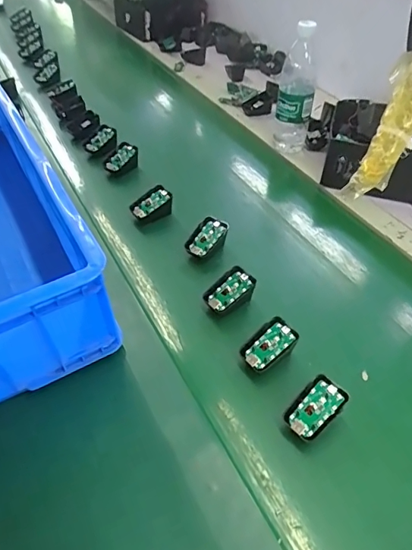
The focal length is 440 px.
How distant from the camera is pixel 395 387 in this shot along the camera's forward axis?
52.7 centimetres

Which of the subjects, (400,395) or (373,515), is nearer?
(373,515)

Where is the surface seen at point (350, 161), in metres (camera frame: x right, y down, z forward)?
(0.254, -0.200, 0.779)

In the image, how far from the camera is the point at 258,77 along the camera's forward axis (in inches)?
49.00

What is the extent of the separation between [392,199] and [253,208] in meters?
0.247

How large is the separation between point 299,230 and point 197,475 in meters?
0.438

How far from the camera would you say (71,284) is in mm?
425

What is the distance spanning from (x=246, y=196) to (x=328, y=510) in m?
0.557

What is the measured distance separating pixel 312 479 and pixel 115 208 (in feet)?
2.031

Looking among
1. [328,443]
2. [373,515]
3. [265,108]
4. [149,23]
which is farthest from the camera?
[149,23]

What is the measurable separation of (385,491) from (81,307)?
36.7 centimetres

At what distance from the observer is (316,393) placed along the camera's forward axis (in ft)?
1.579

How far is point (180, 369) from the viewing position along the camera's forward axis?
545 millimetres

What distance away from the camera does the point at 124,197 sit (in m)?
0.872

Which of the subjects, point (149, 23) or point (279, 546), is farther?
point (149, 23)

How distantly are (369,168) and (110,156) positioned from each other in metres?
0.722

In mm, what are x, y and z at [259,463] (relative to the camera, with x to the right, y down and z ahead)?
(55, 196, 456)

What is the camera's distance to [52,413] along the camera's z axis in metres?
0.489

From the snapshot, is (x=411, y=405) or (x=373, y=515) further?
(x=411, y=405)

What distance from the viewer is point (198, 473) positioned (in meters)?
0.442

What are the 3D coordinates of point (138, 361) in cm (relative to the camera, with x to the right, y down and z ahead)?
(-8.6, 11.0, 55.9)

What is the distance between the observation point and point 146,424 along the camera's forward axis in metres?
0.475

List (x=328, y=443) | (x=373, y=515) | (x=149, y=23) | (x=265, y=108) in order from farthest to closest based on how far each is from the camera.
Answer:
(x=149, y=23) → (x=265, y=108) → (x=328, y=443) → (x=373, y=515)
